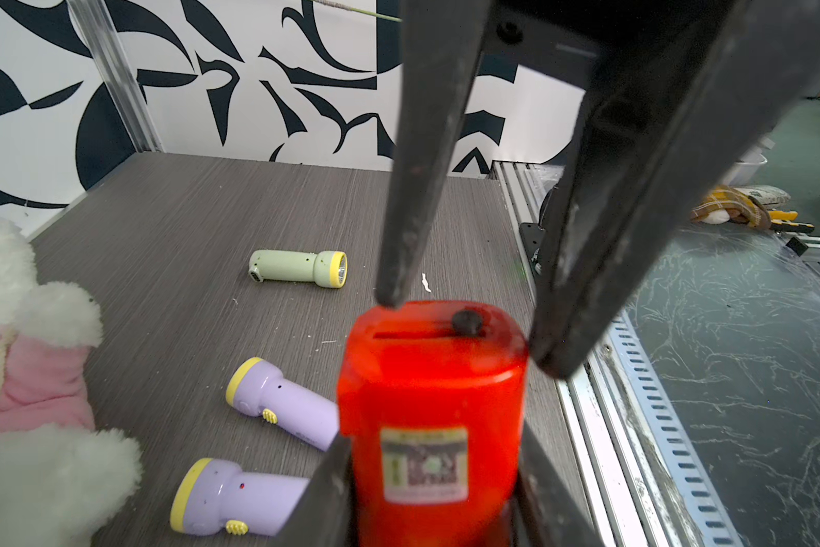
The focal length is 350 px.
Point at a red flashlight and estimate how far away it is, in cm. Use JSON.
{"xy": [430, 391], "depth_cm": 5.7}
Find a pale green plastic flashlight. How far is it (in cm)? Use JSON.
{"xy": [271, 264], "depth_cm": 46.1}
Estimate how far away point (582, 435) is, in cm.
36.5
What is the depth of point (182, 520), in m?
0.251
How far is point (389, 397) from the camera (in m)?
0.058
